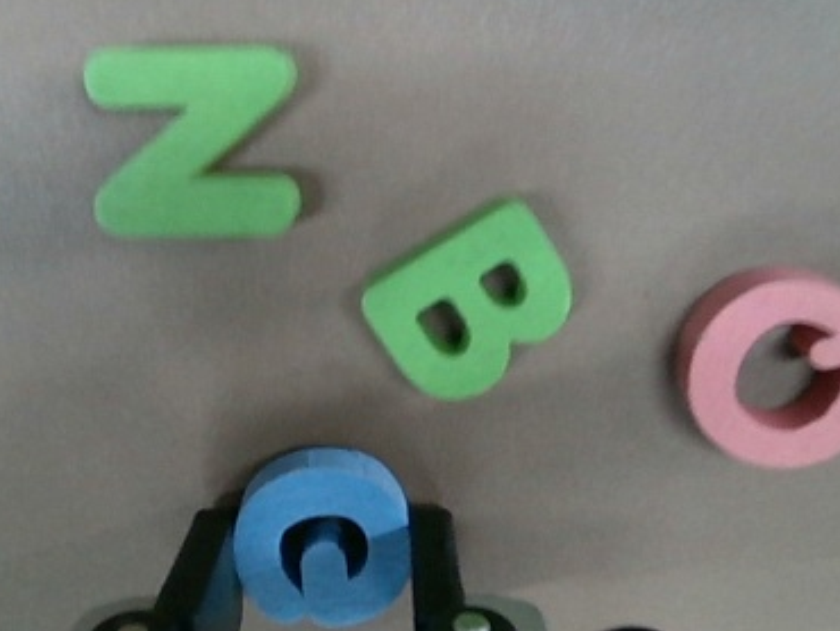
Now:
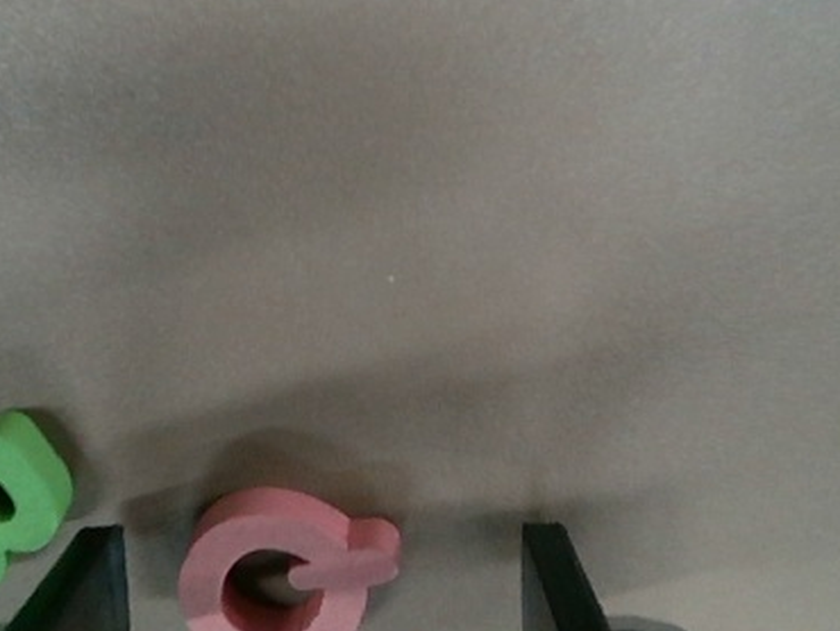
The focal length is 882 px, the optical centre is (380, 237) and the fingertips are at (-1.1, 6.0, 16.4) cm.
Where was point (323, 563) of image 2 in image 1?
out of view
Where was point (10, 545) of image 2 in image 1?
[515, 335]
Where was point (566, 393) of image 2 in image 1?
out of view
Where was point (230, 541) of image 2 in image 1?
[753, 313]
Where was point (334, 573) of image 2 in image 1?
out of view
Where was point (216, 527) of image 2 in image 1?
[736, 301]
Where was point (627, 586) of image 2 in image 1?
out of view
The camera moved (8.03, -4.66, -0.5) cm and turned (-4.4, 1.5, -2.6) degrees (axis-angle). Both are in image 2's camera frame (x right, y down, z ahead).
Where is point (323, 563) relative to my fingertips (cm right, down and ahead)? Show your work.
In image 1: out of view, so can't triangulate
Depth: about 14.7 cm
Right of the camera = (x - centre x) * depth / focal length = (323 - 380) * 14.7 / 882 = -0.9 cm
Down from the camera = (y - centre y) * depth / focal length = (563 - 237) * 14.7 / 882 = 5.4 cm
Offset = (right, down, depth) - fingertips = (-0.9, 5.4, 14.7) - (-1.1, 6.0, 16.4) = (0.2, -0.6, -1.7) cm
If I closed now, would that point be between the fingertips? yes
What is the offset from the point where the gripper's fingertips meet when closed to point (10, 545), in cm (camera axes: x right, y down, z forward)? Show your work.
In image 1: (515, 335)
Lens distortion: small
With the camera's turn undone = (515, 335) rotated by (4.4, -1.5, 2.6) degrees = (488, 272)
Shift in x = 488 - 10 = 478 px
Pixels from centre = 488 - 380 = 108 px
Depth = (focal length * move right - pixels from centre * move ahead) / shift = (882 * 8.03 - 108 * (-0.5)) / 478 = (7082.46 - (-54)) / 478 = 7136.46 / 478 = 14.9 cm
Right of the camera = (x - centre x) * depth / focal length = (10 - 380) * 14.9 / 882 = -6.3 cm
Down from the camera = (y - centre y) * depth / focal length = (545 - 237) * 14.9 / 882 = 5.2 cm
Offset = (right, down, depth) - fingertips = (-6.3, 5.2, 14.9) - (-1.1, 6.0, 16.4) = (-5.2, -0.8, -1.5) cm
If I closed now, would that point be between the fingertips? no
